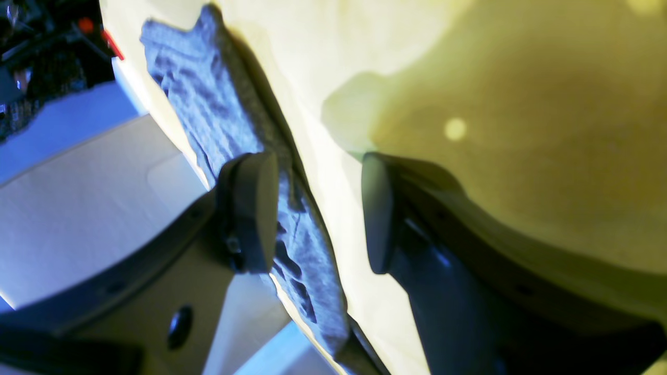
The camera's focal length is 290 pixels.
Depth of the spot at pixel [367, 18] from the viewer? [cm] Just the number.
9.0
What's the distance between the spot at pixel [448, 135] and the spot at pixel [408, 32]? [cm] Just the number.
3.3
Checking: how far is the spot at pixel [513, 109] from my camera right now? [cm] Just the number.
7.3
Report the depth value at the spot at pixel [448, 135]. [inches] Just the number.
3.6
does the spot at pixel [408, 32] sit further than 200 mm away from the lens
No.
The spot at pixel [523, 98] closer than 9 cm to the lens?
Yes.
